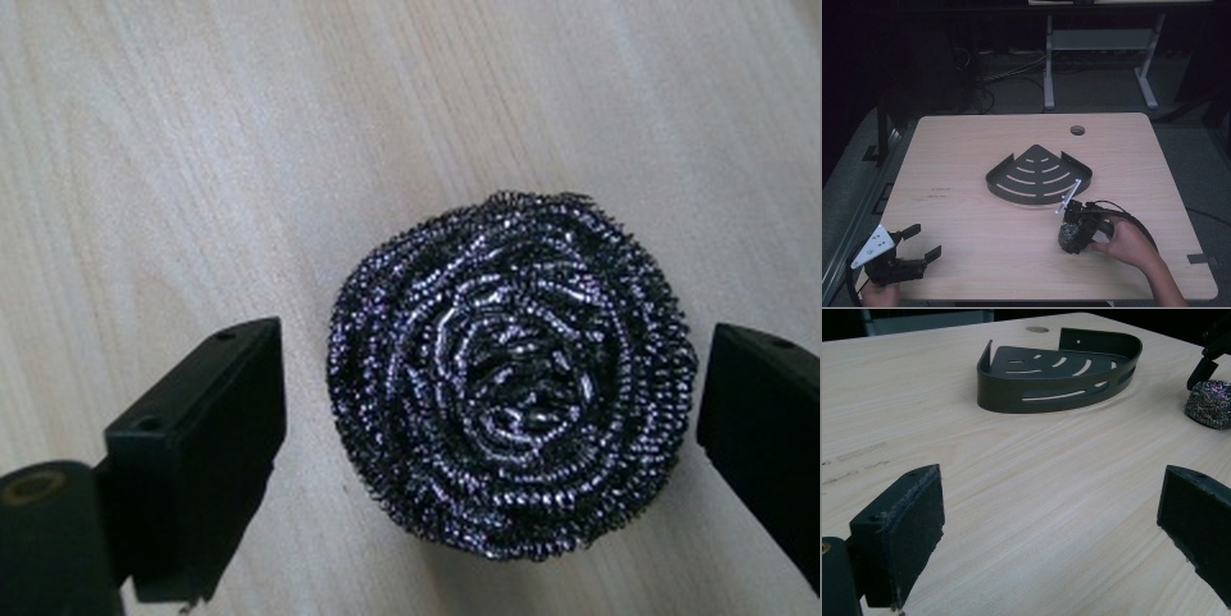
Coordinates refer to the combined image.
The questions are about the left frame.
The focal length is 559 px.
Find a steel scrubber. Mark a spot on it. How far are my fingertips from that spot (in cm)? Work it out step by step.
Where the fingertips would meet: at (481, 339), depth: about 11.2 cm
Steel scrubber: at (513, 375), depth: about 8.1 cm
Forward = object depth - fingertip depth = 8.1 - 11.2 = -3.1 cm
Right of the fingertips: about 0.2 cm
Down from the fingertips: about 0.3 cm
Straight-line distance = sqrt(forward^2 + right^2 + down^2) = sqrt((-3.1)^2 + 0.2^2 + 0.3^2) = 3.1 cm
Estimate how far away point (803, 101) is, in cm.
11.2
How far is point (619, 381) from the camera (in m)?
0.081
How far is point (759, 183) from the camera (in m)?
0.113
